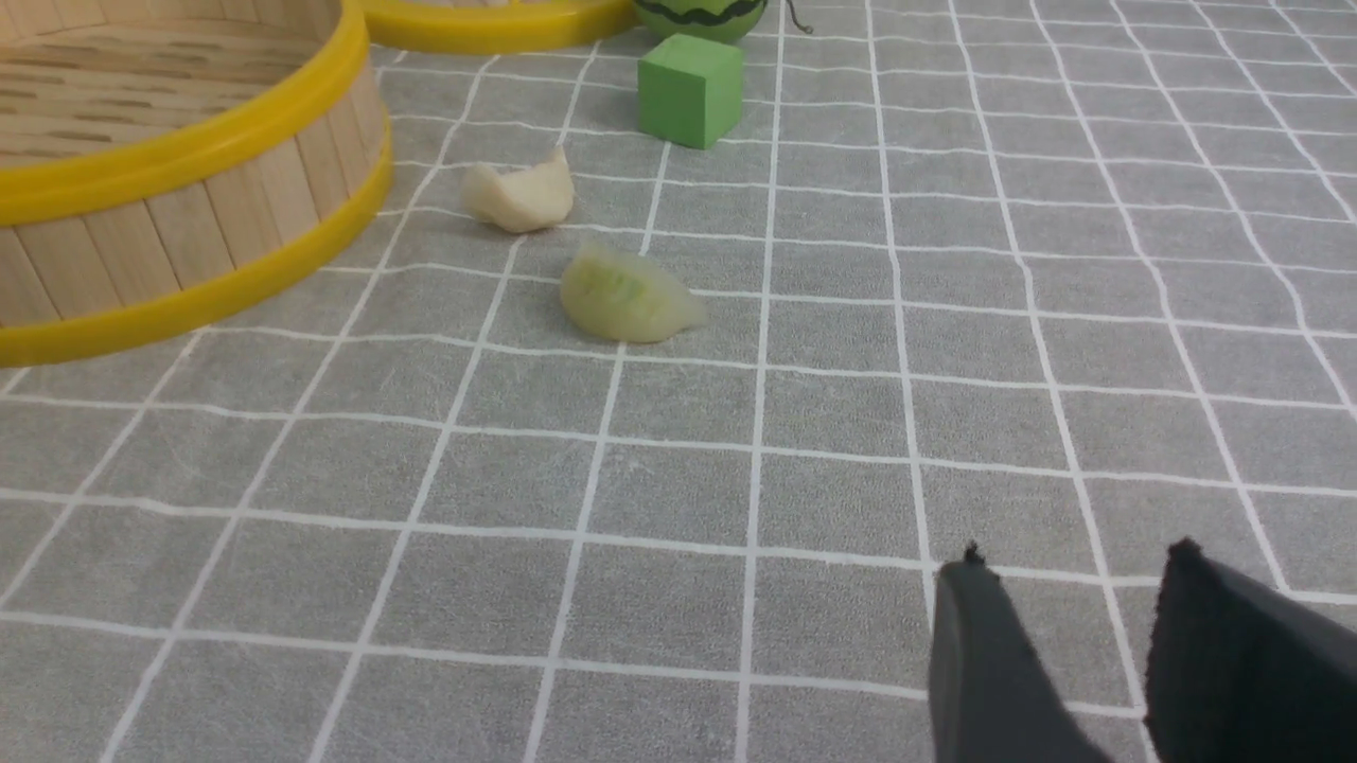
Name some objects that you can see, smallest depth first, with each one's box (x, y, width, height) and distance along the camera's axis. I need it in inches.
1. round wooden basket: [0, 0, 392, 367], 12.1 in
2. pale green vegetable piece: [561, 242, 146, 101], 13.1 in
3. green cube: [638, 34, 105, 115], 16.9 in

